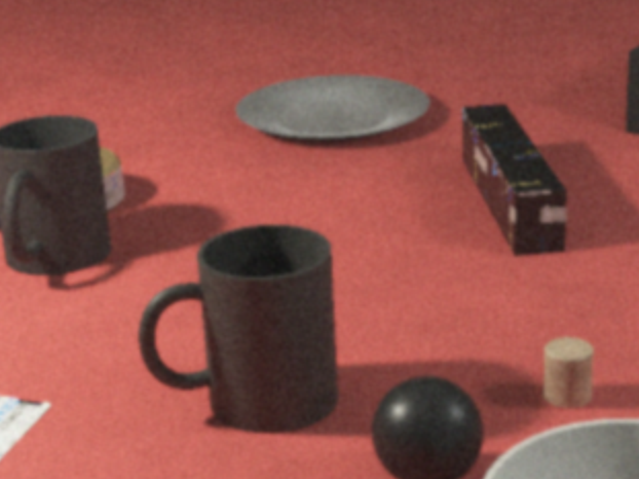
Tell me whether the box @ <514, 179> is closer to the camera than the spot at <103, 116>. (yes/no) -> yes
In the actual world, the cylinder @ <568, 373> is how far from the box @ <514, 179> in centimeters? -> ~22.6 cm
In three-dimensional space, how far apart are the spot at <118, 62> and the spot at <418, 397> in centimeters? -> ~82.9 cm
